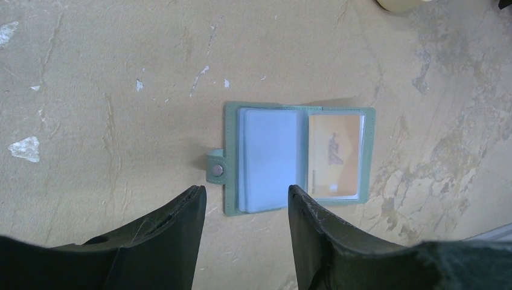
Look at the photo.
Does the direction the gripper faces take it within 0.03m of the card holder located at <274, 156>? (yes/no) Answer: no
In the direction the gripper is pointing, how far off is the card holder located at <274, 156>? I need it in metres. Answer: 0.076m
How far does the camera sit from the tan card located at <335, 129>? I need it in metres. Answer: 0.260m
sideways move needed to align with the tan card? I need it in metres. Answer: 0.083m right
